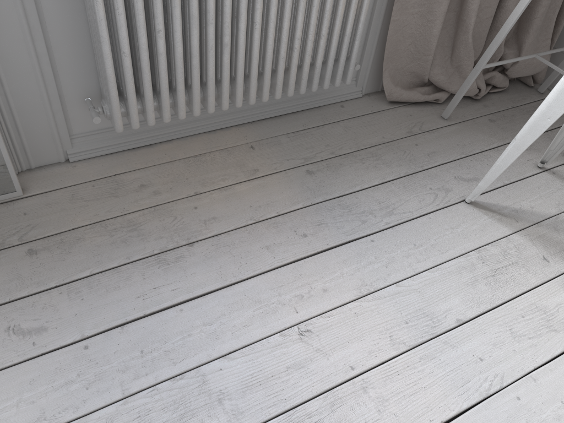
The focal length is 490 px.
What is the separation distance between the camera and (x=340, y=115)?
6.07ft

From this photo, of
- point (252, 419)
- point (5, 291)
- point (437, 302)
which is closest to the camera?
point (252, 419)

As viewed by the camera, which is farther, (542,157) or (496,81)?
(496,81)

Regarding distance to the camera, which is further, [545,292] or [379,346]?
[545,292]

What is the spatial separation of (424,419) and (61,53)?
1.29 m

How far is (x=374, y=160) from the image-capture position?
66.2 inches

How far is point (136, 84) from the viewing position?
1432 millimetres

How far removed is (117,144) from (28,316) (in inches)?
24.9

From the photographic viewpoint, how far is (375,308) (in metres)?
1.25

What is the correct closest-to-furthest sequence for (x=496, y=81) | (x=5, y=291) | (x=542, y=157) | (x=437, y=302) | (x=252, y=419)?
(x=252, y=419)
(x=5, y=291)
(x=437, y=302)
(x=542, y=157)
(x=496, y=81)

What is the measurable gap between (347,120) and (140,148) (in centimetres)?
76

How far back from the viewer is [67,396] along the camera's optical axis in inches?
40.2

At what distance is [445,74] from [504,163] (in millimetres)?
622

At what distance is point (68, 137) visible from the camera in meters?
1.48

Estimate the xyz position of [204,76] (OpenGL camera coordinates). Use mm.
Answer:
(-234, 401, -1475)

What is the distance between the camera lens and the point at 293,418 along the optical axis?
3.40 ft

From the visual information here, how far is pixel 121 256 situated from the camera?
1.29 m

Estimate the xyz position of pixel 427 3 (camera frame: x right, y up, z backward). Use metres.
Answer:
(0.50, 0.71, -1.68)

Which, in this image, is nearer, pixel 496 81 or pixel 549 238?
pixel 549 238

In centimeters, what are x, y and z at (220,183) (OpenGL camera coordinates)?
(-19, 8, -152)

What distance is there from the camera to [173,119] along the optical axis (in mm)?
1632

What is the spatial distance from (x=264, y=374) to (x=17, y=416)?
0.51 meters

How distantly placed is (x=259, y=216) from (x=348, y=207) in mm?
283
